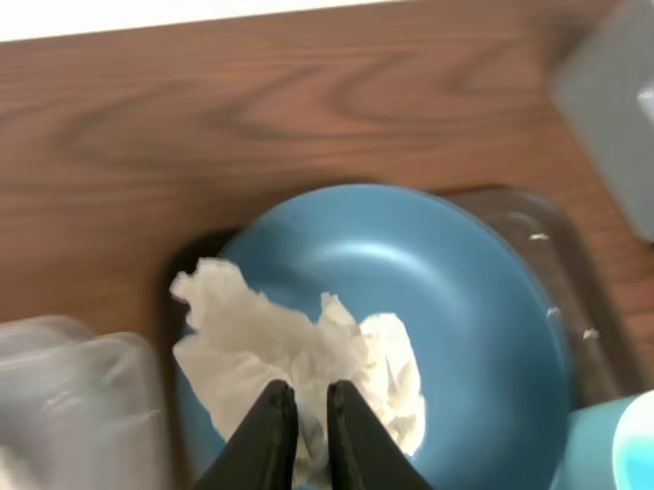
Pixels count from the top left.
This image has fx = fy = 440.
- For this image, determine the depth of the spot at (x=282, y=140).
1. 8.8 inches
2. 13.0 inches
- 2
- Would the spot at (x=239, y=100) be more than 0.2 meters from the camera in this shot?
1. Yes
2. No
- 1
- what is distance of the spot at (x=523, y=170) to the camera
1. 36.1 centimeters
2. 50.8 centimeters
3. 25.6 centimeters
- 1
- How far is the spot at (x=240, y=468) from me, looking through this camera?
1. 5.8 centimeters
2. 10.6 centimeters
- 1
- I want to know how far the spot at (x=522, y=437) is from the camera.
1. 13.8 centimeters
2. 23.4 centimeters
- 2
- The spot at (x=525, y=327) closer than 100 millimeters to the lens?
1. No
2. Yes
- 1
